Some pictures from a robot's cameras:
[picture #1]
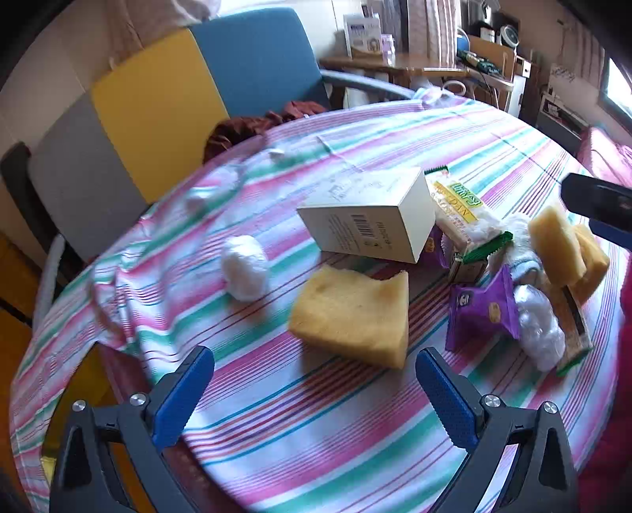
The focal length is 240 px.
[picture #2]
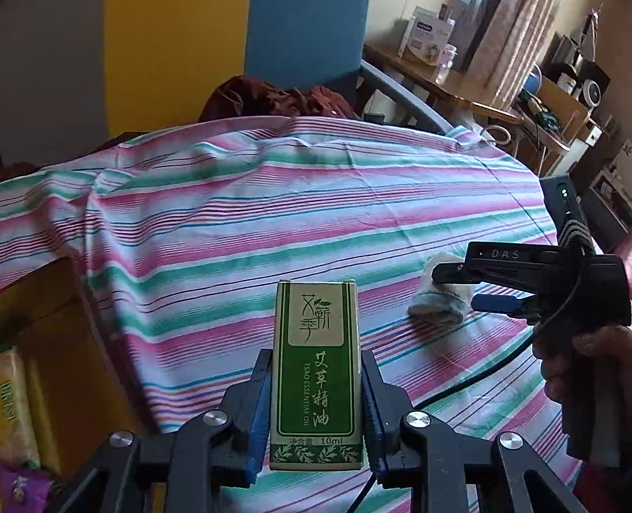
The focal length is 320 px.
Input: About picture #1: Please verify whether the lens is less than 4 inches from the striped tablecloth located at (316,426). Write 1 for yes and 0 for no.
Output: 0
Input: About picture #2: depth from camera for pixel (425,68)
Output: Somewhere near 38.8 inches.
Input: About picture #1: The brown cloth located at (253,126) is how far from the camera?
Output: That's 17.7 inches.
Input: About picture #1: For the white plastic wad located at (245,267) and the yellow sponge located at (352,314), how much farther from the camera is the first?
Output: 1.8 inches.
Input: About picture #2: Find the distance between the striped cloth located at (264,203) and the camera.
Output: Around 13.3 inches.
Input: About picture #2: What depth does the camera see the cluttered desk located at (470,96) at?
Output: It's about 35.7 inches away.
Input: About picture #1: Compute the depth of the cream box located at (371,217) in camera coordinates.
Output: Approximately 6.0 inches.
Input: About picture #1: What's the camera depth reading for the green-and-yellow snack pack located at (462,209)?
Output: 6.6 inches.
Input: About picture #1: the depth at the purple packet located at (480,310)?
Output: About 5.3 inches from the camera.
